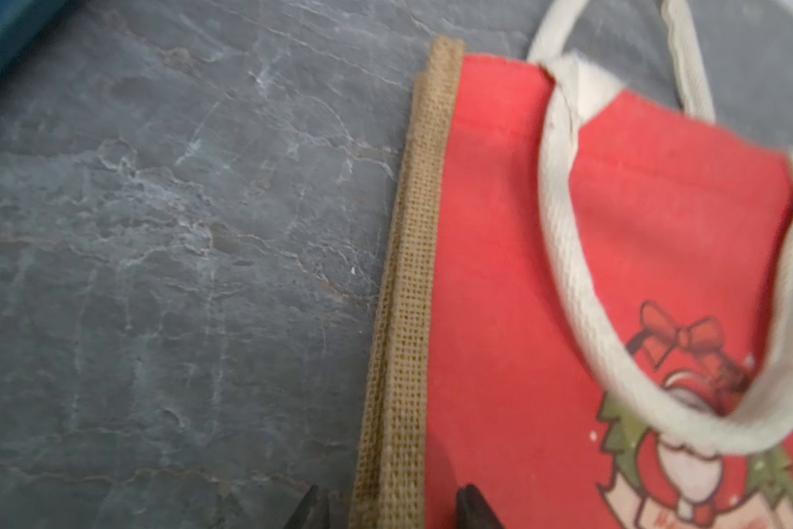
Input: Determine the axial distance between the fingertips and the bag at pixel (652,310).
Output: 6.7cm.
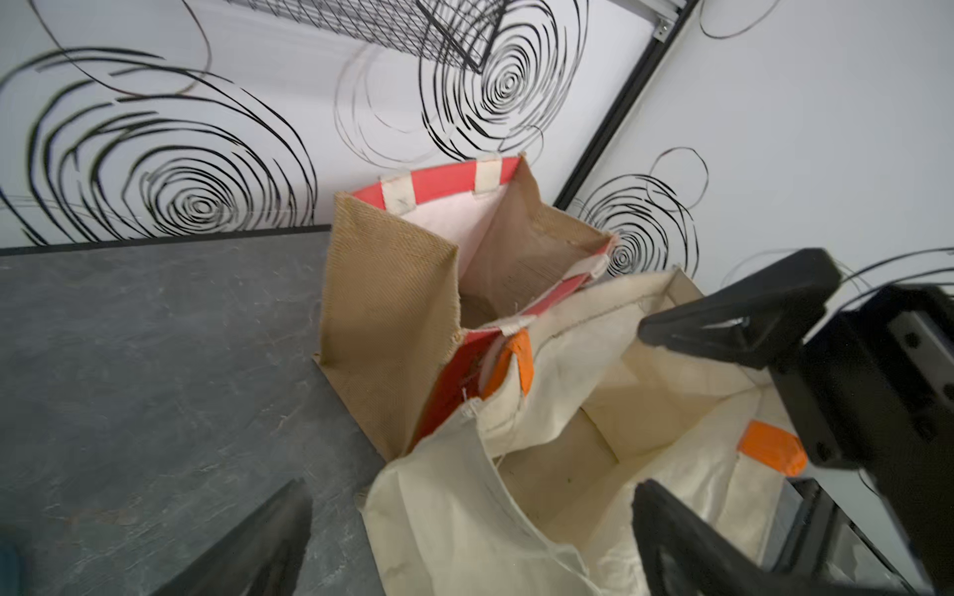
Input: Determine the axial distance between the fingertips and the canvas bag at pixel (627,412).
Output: 27.5cm.
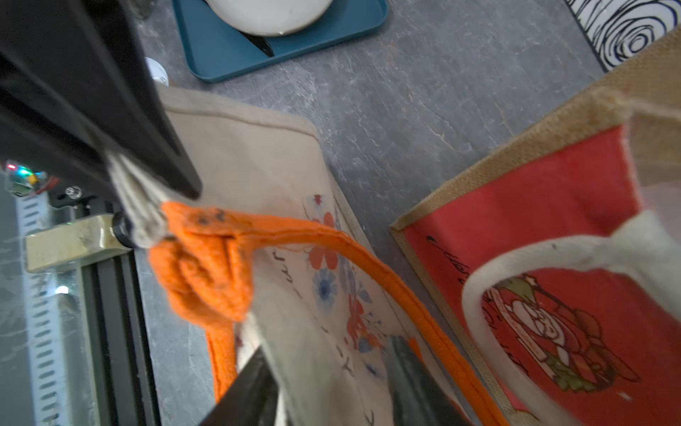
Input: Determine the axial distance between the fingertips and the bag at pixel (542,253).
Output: 3.0cm.
